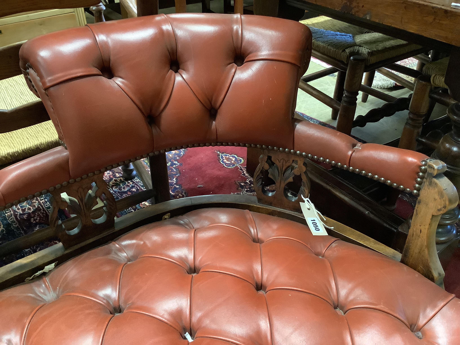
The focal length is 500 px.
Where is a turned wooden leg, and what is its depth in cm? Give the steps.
Location: (351, 94)
Endpoints: (342, 132), (358, 55)
Apparent size = √((358 − 342)² + (132 − 55)²) = 79 px
True size ≈ 21.1 cm
Depth = focal length × true size ÷ apparent size = 500 × 21.1 ÷ 79 = 133.5 cm
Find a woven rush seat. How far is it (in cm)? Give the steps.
Location: (353, 41)
Endpoints: (300, 22), (420, 48)
Apparent size = √((420 − 300)² + (48 − 22)²) = 123 px
True size ≈ 33.5 cm
Depth = focal length × true size ÷ apparent size = 500 × 33.5 ÷ 123 = 136.2 cm
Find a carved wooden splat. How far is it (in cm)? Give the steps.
Location: (83, 210)
Endpoints: (59, 239), (105, 181)
Apparent size = √((105 − 59)² + (239 − 181)²) = 74 px
True size ≈ 12.1 cm
Depth = focal length × true size ÷ apparent size = 500 × 12.1 ÷ 74 = 81.8 cm
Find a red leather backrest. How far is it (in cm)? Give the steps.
Location: (160, 98)
Endpoints: (31, 89), (305, 71)
Apparent size = √((305 − 31)² + (89 − 71)²) = 275 px
True size ≈ 44.9 cm
Depth = focal length × true size ÷ apparent size = 500 × 44.9 ÷ 275 = 81.6 cm
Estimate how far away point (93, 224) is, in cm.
83.8
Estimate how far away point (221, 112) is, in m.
0.846
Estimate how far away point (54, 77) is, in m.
0.728
